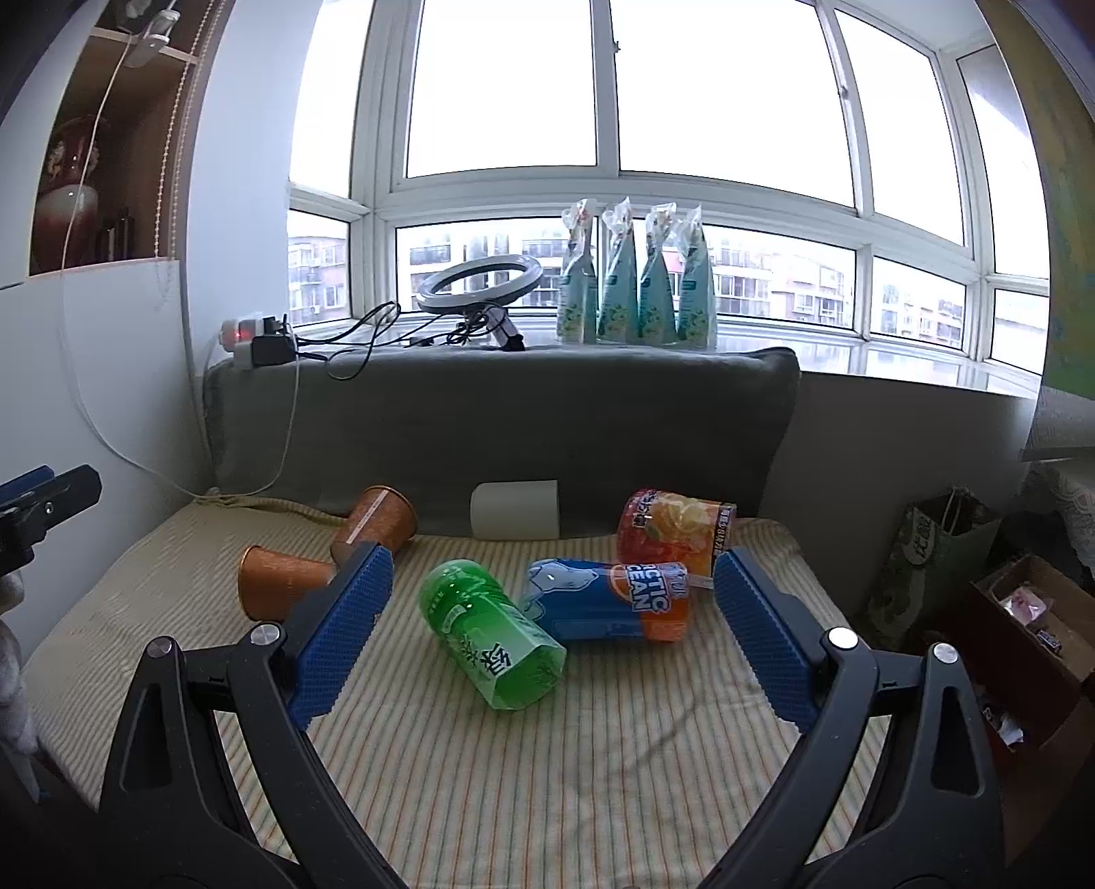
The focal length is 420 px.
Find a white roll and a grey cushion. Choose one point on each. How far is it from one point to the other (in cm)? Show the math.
White roll: at (507, 511), depth ≈ 46.1 cm
Grey cushion: at (435, 421), depth ≈ 48.9 cm
Difference in the image plane ≈ 13.4 cm
Depth difference = 48.9 - 46.1 = 2.8 cm
Total distance = √(difference in the image plane² + depth difference²) = √(13.4² + 2.8²) = 13.7 cm
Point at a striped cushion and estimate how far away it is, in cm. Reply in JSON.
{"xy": [633, 776], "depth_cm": 19.0}
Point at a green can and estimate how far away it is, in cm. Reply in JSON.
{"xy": [504, 652], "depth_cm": 23.7}
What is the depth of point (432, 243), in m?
1.19
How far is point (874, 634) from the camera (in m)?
0.51
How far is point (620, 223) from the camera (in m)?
0.58
